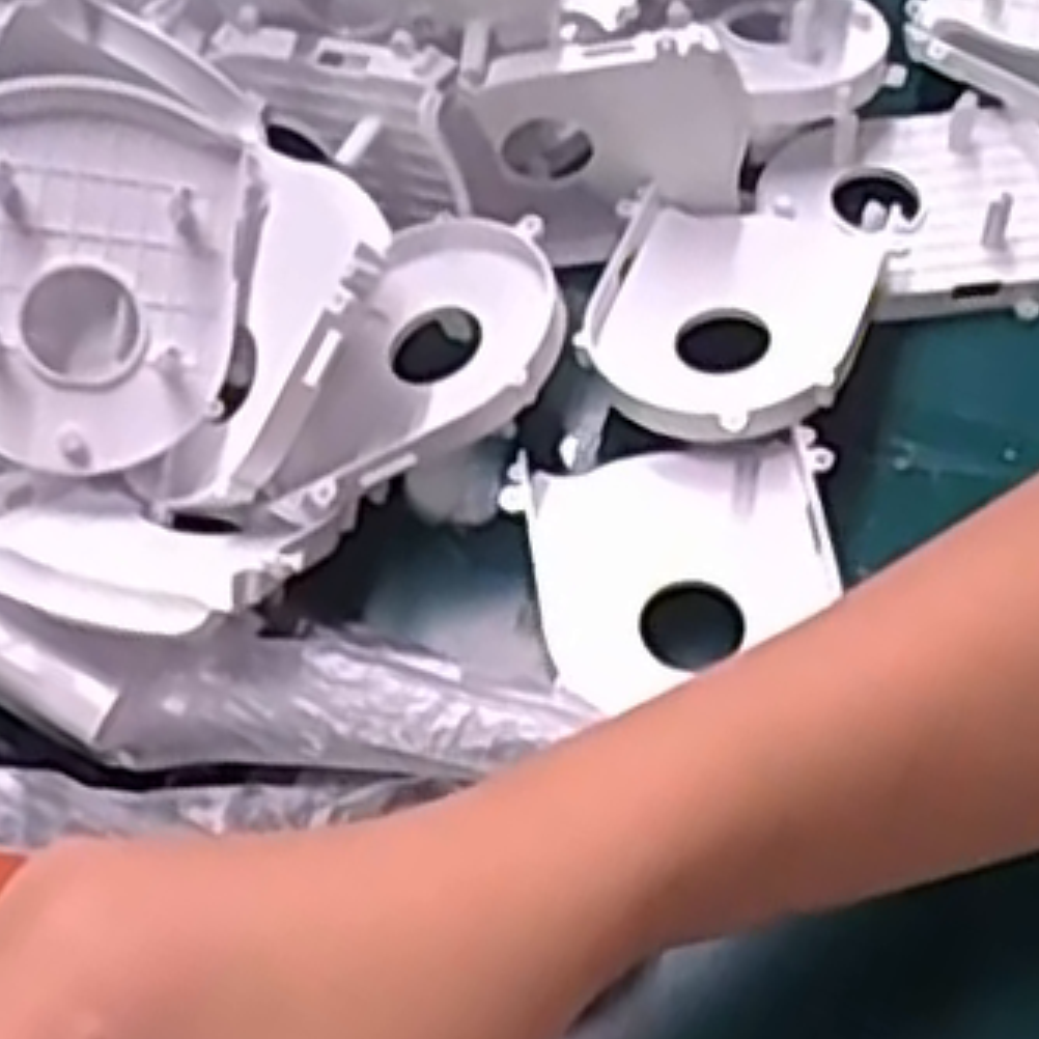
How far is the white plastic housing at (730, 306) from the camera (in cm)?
45.1
